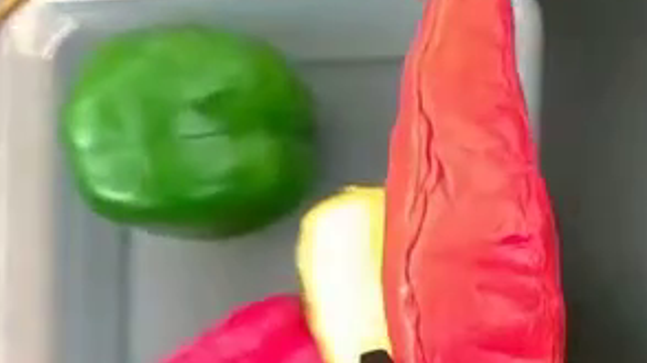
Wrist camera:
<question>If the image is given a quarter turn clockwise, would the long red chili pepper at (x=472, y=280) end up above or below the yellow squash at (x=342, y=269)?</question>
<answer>Below.</answer>
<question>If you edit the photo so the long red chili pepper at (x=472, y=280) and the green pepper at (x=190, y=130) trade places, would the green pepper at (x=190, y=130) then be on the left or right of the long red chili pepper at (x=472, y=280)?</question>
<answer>Right.</answer>
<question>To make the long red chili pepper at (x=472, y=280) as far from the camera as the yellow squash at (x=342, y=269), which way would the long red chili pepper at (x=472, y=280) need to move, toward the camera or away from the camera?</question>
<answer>Away from the camera.</answer>
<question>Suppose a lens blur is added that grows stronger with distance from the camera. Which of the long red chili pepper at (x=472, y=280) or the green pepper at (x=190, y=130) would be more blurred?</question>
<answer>The green pepper.</answer>
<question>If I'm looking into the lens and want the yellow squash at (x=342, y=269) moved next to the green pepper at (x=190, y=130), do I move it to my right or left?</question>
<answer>Right.</answer>
